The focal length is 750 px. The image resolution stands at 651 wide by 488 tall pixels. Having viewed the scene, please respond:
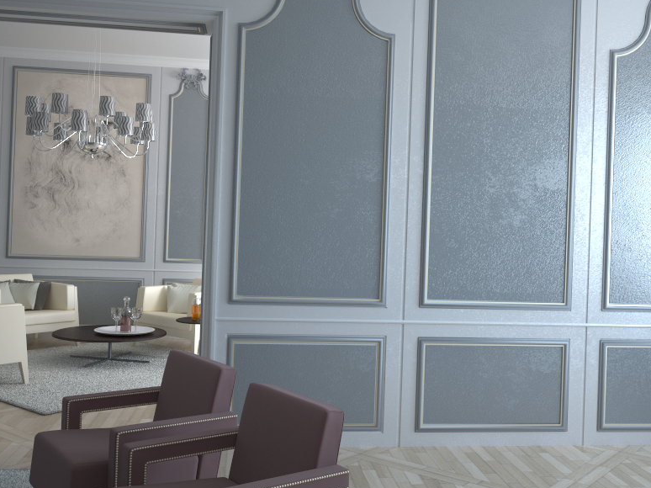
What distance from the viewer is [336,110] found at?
3.89 meters

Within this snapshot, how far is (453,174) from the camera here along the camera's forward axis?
3963 mm

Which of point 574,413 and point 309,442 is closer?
point 309,442

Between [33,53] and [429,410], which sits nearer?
[429,410]

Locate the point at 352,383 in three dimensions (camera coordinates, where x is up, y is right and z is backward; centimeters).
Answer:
(-73, 14, -394)

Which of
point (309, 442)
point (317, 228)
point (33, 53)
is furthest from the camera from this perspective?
point (33, 53)

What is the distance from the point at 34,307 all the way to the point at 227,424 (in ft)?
15.0

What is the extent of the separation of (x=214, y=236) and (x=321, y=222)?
1.82ft

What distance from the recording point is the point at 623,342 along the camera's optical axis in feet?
13.4

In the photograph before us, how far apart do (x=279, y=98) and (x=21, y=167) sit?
14.2ft

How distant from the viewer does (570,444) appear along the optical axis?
407 cm

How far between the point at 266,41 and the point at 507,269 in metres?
1.76

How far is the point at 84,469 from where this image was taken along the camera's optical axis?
2474 mm

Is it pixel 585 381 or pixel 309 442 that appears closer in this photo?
pixel 309 442

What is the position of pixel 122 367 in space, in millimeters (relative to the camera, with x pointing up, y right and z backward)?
(-949, -1565, -5849)

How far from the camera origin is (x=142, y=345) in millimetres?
6876

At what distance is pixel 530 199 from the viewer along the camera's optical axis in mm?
4009

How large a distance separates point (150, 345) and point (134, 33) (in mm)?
2768

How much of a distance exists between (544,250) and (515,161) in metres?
0.51

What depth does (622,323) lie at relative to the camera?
13.4 ft

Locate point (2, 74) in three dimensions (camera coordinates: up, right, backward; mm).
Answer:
(1622, -3082, -7211)

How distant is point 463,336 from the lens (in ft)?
13.1

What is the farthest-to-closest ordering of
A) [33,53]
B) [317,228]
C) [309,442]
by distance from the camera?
1. [33,53]
2. [317,228]
3. [309,442]
